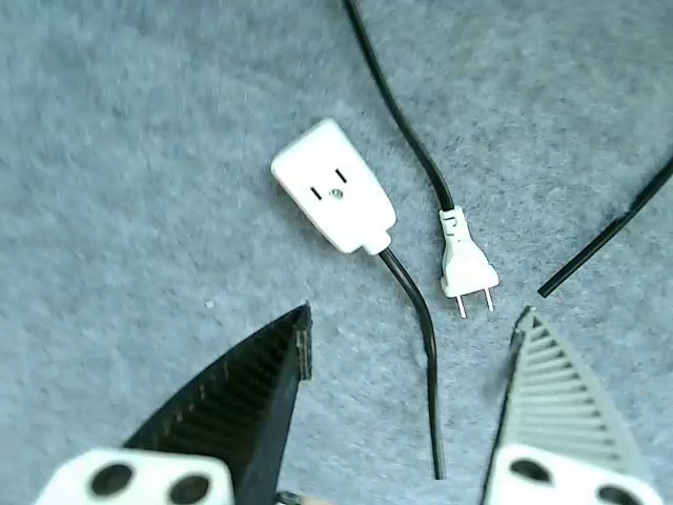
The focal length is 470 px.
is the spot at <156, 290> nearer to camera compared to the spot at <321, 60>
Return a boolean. false
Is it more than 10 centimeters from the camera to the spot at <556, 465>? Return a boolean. false
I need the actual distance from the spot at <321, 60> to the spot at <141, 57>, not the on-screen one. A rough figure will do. around 7 centimeters
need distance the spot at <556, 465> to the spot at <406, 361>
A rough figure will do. around 16 centimeters
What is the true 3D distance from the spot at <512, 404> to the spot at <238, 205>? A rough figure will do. around 15 centimeters
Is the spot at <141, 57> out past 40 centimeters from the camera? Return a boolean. false
